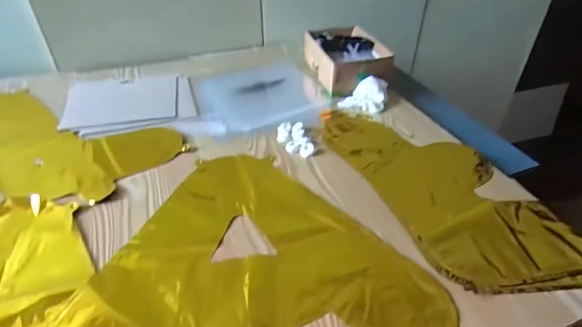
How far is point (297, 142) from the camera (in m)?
0.598
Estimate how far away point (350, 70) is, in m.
0.746
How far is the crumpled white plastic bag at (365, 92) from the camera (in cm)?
69.1
